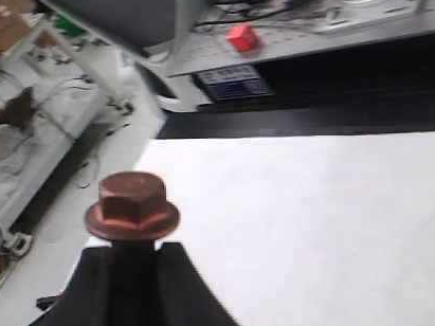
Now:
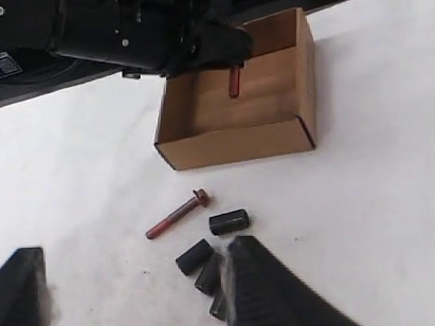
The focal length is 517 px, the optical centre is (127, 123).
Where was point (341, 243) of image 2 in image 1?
out of view
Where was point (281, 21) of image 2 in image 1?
out of view
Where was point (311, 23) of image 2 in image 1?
out of view
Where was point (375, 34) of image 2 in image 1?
out of view
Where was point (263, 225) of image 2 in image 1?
out of view
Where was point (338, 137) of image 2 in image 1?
out of view
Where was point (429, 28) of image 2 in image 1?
out of view
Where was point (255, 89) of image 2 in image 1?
out of view
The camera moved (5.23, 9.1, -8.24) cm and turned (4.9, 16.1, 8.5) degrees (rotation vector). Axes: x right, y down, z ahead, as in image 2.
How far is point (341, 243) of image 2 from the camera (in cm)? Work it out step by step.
Match in image 1: out of view, so can't triangulate
Depth by eye ≈ 41.5 cm
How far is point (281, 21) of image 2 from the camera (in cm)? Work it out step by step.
Match in image 1: out of view, so can't triangulate
Depth by eye ≈ 55.6 cm
